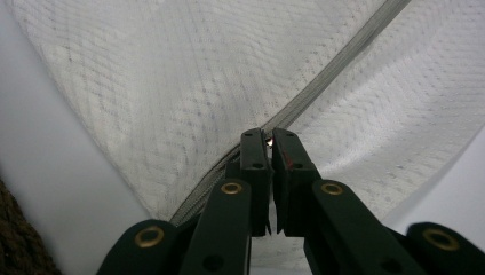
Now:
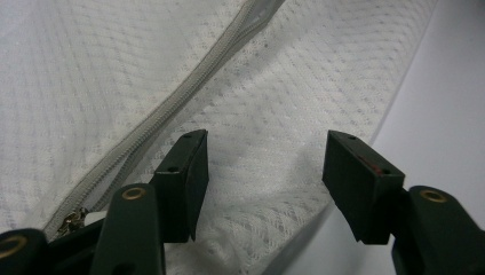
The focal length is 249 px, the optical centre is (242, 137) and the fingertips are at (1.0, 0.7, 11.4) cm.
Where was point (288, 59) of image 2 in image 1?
[383, 76]
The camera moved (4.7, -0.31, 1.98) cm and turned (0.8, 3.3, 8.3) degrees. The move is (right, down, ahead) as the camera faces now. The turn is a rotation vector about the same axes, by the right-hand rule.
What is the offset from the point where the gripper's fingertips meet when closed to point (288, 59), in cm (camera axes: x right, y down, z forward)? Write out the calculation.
In image 1: (383, 76)
Lens distortion: small
Without the rotation = (383, 76) rotated by (-0.8, -3.3, -8.3) degrees = (355, 63)
Shift in x = 355 − 288 = 67 px
Pixels from centre = 355 − 242 = 113 px
Depth = (focal length × move right − pixels from centre × move ahead) / shift = (249 × 4.7 − 113 × 1.98) / 67 = (1170.3 − 223.74) / 67 = 946.56 / 67 = 14.1 cm
Right of the camera = (x − centre x) × depth / focal length = (288 − 242) × 14.1 / 249 = 2.6 cm
Down from the camera = (y − centre y) × depth / focal length = (59 − 137) × 14.1 / 249 = -4.4 cm
From the fingertips = (right, down, depth) − fingertips = (2.6, -4.4, 14.1) − (1.0, 0.7, 11.4) = (1.6, -5.1, 2.7) cm
Would closing now pinch that exact spot? no
